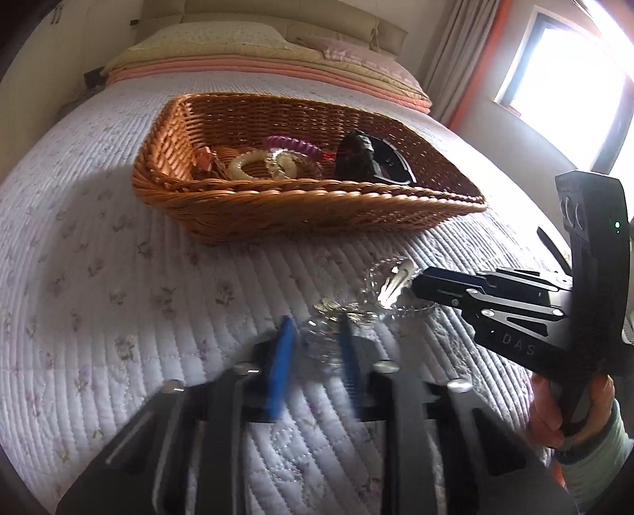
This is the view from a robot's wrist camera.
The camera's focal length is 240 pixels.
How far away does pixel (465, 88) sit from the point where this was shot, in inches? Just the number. 52
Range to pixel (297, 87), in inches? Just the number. 25
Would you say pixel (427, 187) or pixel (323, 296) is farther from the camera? pixel (427, 187)
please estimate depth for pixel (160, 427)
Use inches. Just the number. 2
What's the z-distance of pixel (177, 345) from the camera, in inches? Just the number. 4
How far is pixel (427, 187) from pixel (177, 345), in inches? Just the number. 11
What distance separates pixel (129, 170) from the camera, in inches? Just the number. 7
